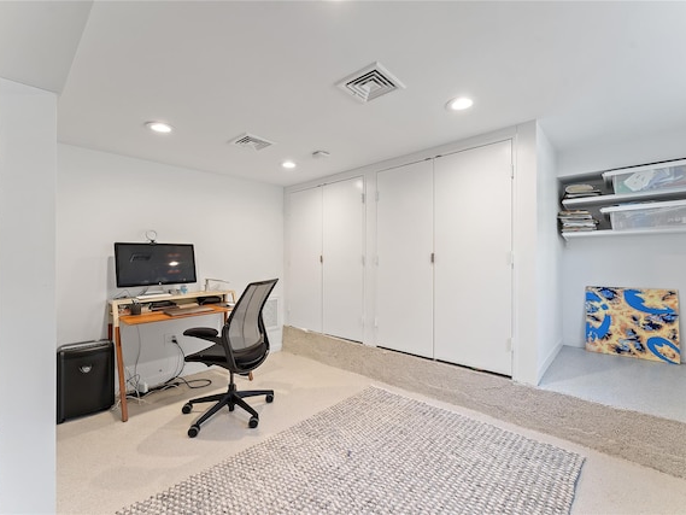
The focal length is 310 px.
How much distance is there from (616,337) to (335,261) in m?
2.86

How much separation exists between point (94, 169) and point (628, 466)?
181 inches

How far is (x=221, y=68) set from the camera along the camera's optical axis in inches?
66.1

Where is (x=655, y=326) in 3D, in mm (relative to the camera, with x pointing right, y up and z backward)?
(2709, -595, -2642)

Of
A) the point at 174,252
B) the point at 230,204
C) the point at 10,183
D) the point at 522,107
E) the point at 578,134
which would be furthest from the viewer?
the point at 230,204

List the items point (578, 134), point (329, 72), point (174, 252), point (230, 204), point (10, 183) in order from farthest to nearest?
point (230, 204)
point (174, 252)
point (578, 134)
point (329, 72)
point (10, 183)

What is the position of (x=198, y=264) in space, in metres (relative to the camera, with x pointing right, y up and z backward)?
(-1.63, -0.08, -3.60)

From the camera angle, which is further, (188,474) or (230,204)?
(230,204)

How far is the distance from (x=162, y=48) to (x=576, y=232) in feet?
11.0

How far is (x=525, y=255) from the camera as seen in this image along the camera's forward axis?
234cm

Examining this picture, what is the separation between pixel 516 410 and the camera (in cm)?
230

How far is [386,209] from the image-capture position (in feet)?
10.7

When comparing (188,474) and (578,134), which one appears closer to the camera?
(188,474)

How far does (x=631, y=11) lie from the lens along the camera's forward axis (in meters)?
1.26

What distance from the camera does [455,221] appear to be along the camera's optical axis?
2.73 meters

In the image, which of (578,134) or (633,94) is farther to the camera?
(578,134)

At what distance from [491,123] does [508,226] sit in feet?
2.60

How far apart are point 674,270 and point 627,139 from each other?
3.90ft

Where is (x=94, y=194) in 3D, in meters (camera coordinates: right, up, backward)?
(-2.28, 0.58, -2.95)

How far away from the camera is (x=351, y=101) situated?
2036mm

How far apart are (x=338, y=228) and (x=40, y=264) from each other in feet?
9.08

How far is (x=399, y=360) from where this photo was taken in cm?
304

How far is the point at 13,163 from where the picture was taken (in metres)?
1.19
